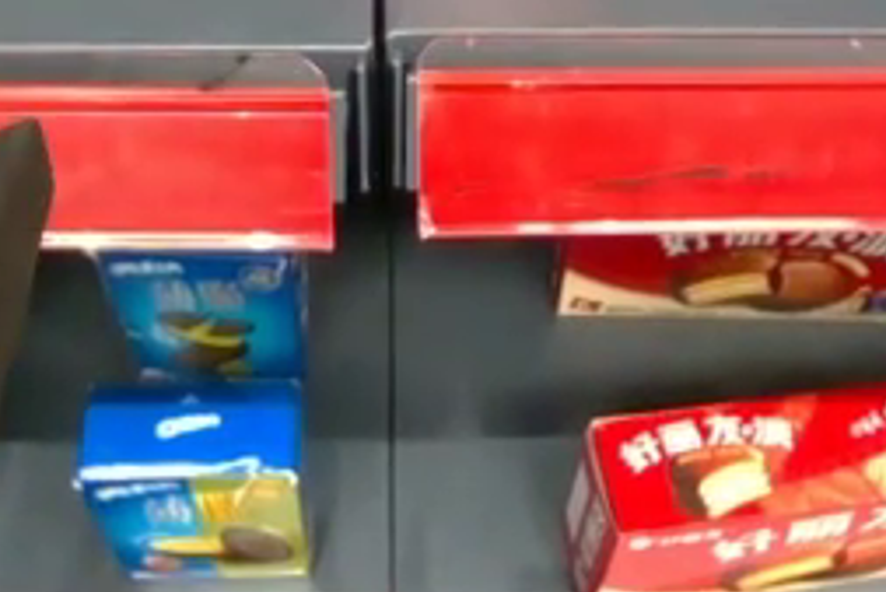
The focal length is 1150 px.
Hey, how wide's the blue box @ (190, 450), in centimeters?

approximately 8.8 cm

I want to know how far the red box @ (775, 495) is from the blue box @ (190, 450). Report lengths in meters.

approximately 0.238 m

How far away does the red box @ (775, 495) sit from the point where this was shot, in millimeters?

approximately 467 mm

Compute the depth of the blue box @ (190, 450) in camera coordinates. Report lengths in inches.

approximately 18.0 in

